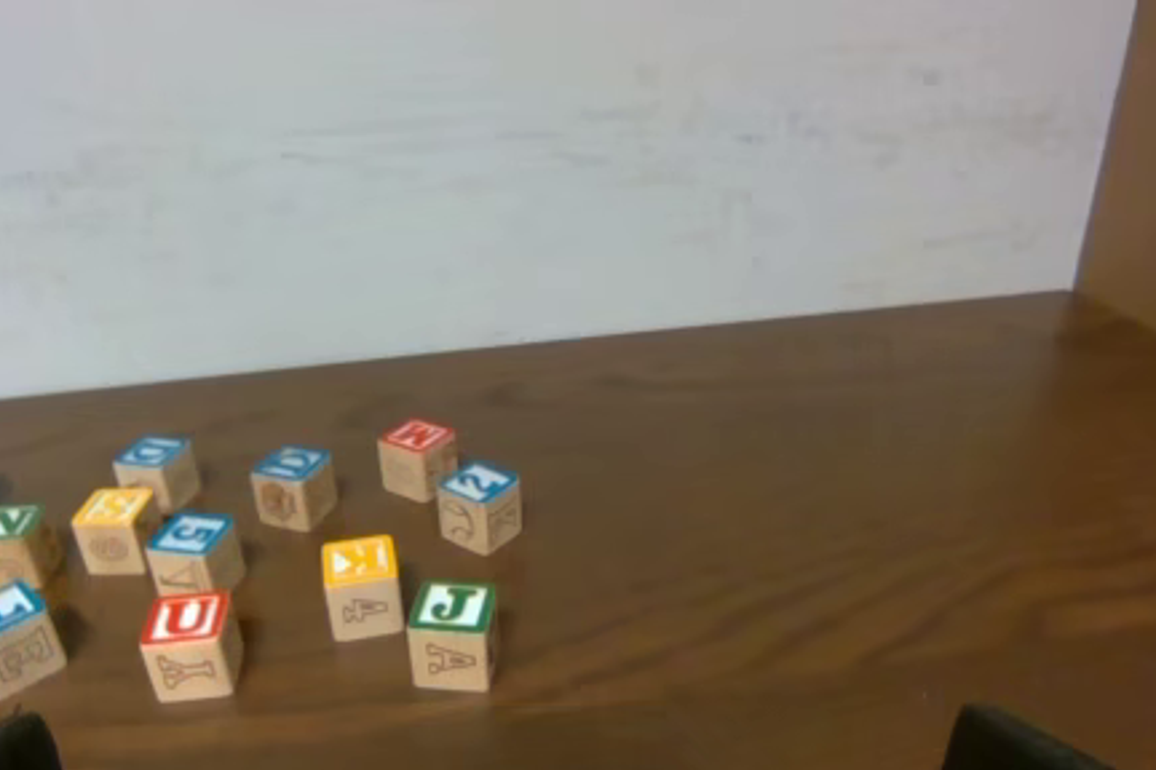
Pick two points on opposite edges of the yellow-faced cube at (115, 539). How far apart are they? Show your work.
Real size ≈ 3.9 cm
Edges: (115, 490), (115, 573)
Size in pixels = 573 - 490 = 83 px
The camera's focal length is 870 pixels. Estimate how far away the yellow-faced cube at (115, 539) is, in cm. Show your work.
Depth = focal length × real size / size in pixels = 870 × 3.9 / 83 = 40.9 cm
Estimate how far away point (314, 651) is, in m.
0.357
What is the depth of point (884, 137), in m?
0.591
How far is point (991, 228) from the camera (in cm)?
63.3
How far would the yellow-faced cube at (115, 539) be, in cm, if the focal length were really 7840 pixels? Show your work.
Depth = focal length × real size / size in pixels = 7840 × 3.9 / 83 = 368.4 cm
